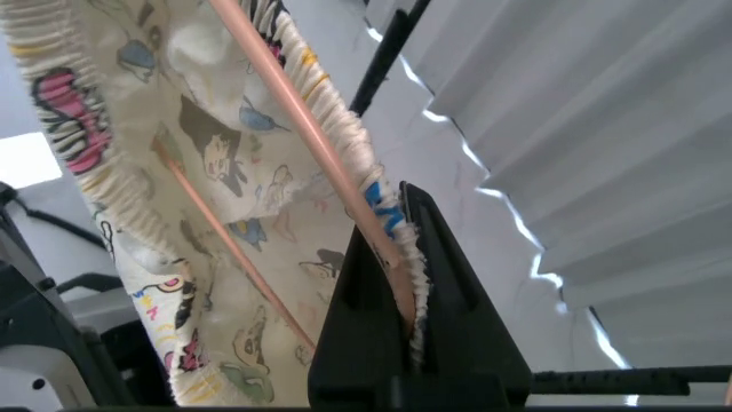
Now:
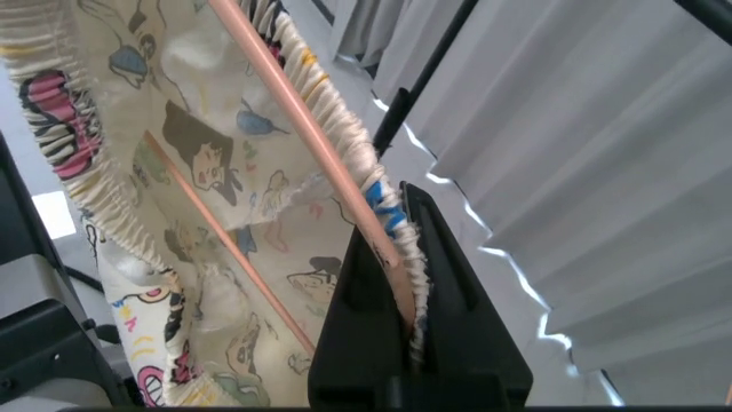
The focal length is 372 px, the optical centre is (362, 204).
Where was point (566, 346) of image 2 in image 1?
[557, 284]
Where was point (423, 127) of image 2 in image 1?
[420, 60]
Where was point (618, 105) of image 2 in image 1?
[636, 33]
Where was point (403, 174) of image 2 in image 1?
[399, 112]
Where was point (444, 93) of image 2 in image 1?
[444, 20]
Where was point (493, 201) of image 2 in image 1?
[492, 141]
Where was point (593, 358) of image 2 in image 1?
[582, 296]
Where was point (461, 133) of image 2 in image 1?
[461, 66]
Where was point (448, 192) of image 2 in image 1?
[445, 131]
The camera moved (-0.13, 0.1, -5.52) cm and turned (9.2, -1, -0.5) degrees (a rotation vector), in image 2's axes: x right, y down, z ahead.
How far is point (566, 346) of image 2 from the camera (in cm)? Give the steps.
Match in image 1: (557, 284)
Lens distortion: small
Without the rotation = (557, 284) rotated by (-9.2, 1, 0.5) degrees = (574, 352)
Shift in x = 574 - 566 = 8 px, too small to triangulate
Depth ~ 144.7 cm
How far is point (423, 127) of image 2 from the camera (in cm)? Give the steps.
Match in image 1: (420, 60)
Lens distortion: small
Without the rotation = (420, 60) rotated by (-9.2, 1, 0.5) degrees = (425, 125)
Shift in x = 425 - 423 = 2 px, too small to triangulate
Depth ~ 176.2 cm
